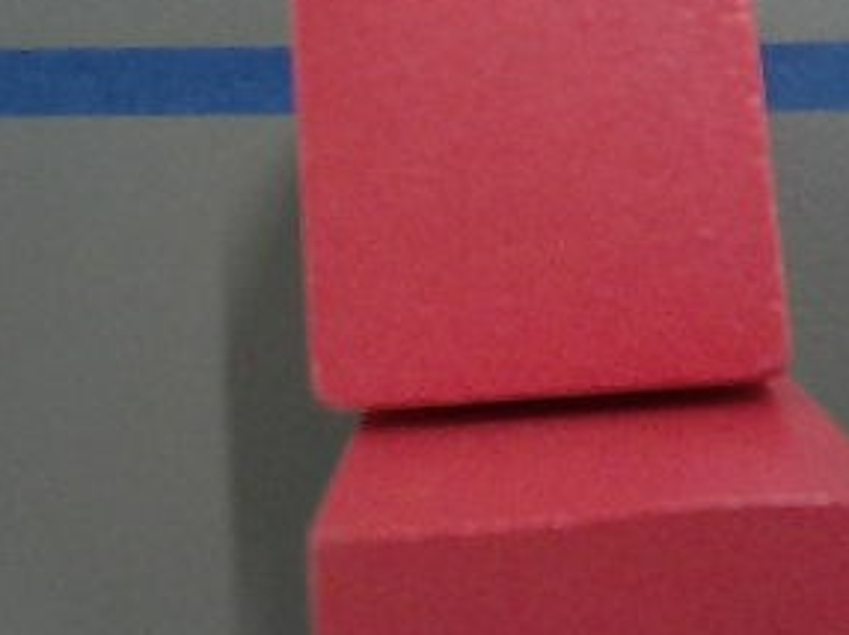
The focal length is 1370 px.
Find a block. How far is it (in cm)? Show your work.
Pixel: (538, 164)
Edge pixels: (301, 189), (766, 155)
Size in pixels = √((766 - 301)² + (189 - 155)²) = 466 px
True size ≈ 5.1 cm
Distance from the camera = focal length × true size / size in pixels = 1370 × 5.1 / 466 = 15.0 cm
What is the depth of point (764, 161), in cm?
14.9
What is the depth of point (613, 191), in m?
0.149
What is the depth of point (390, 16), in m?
0.153
